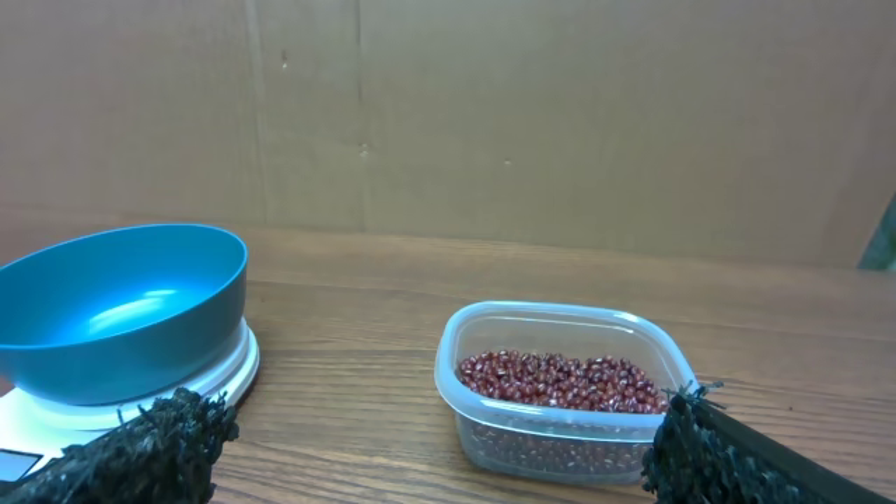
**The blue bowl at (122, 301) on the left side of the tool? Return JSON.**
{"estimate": true}

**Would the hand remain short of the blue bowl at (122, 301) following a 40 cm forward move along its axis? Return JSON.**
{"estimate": false}

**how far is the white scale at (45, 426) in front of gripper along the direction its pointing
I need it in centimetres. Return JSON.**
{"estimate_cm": 13.9}

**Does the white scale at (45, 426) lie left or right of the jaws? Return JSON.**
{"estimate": "left"}

